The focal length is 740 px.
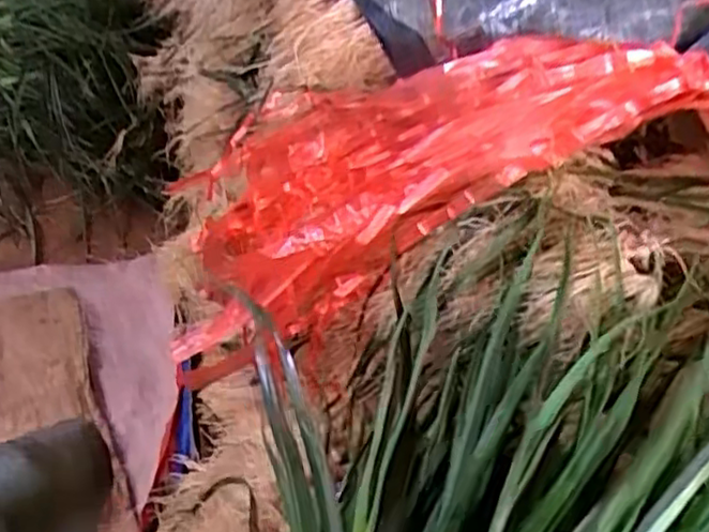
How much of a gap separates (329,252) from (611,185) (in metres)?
0.220

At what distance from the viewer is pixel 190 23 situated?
1308 mm

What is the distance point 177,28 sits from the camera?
129.1 cm

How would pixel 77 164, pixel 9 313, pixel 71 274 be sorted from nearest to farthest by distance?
pixel 9 313, pixel 71 274, pixel 77 164

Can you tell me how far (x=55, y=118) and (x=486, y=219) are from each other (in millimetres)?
927

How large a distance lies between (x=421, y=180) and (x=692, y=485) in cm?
29.7

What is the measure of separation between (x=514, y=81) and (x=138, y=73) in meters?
0.930

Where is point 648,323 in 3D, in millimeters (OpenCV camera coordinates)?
(175, 36, 461)

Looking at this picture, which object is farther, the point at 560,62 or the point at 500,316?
the point at 560,62

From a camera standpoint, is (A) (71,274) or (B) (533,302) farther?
(A) (71,274)

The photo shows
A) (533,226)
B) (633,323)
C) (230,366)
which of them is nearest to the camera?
(633,323)

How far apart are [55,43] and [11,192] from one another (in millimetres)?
256

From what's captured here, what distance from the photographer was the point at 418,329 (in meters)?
0.533

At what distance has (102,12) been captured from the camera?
4.605ft

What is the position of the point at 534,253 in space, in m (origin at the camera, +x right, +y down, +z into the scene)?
(0.120, -0.007, 0.516)

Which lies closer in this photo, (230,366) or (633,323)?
(633,323)

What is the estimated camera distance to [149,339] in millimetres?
980

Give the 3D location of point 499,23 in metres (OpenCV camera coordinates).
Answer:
(0.132, -0.222, 0.728)

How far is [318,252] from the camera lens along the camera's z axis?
626mm

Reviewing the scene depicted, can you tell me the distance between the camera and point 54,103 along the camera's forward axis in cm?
122.7

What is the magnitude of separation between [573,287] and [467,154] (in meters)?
0.140

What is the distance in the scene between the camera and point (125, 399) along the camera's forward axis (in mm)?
885

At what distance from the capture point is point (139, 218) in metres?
1.288
